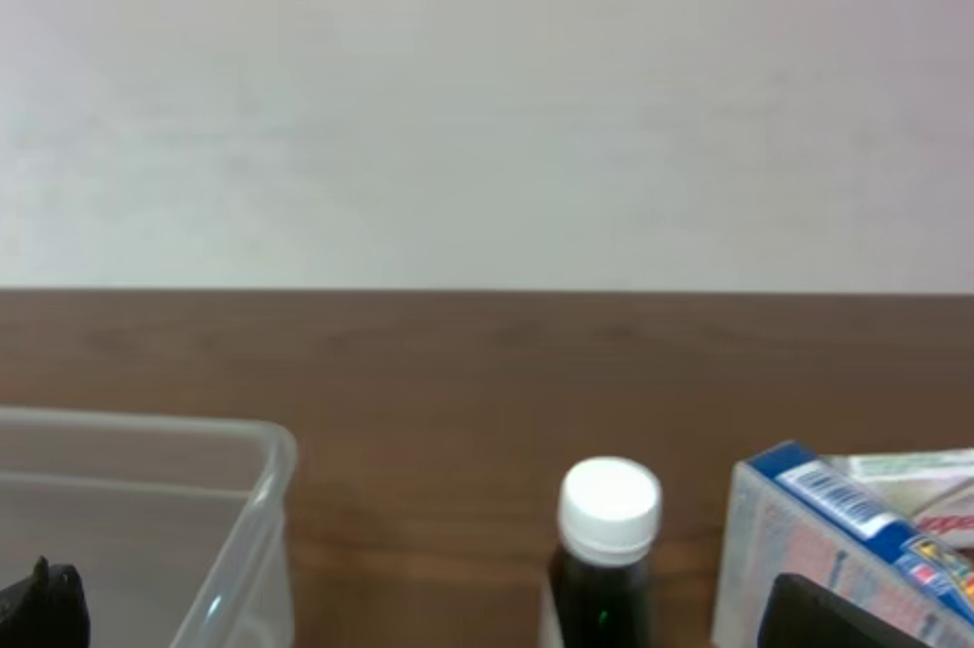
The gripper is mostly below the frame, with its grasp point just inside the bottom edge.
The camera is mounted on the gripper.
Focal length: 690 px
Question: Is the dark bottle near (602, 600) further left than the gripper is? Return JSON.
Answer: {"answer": false}

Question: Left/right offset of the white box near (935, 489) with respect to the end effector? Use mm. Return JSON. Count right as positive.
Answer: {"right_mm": 221}

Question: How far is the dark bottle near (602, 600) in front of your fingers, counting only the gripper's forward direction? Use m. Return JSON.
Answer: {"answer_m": 0.091}

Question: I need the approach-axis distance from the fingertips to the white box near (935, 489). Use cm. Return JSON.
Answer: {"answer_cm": 17.7}

